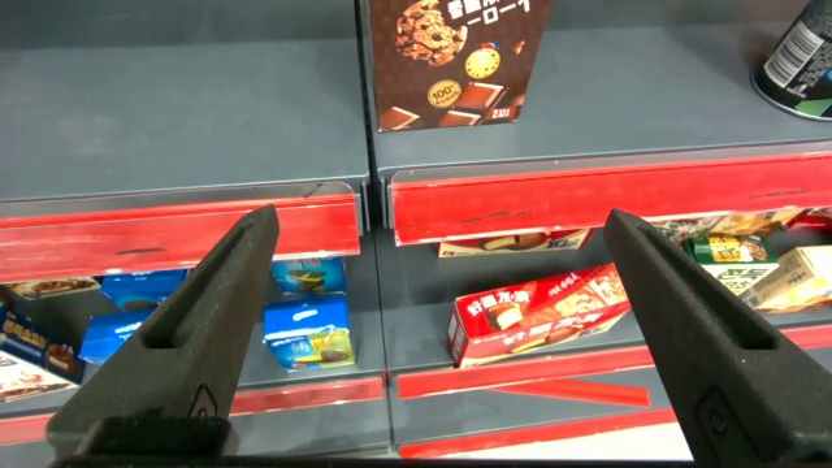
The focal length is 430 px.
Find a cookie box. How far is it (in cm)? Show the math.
Location: (455, 59)
Edge pixels: (373, 65), (533, 65)
Size in the image = 533 - 373 = 160 px
Real size: about 9.8 cm
Depth = focal length * real size / size in the image = 430 * 9.8 / 160 = 26.3 cm
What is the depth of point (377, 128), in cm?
28.3
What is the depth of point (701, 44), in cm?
34.6
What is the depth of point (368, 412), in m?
0.660
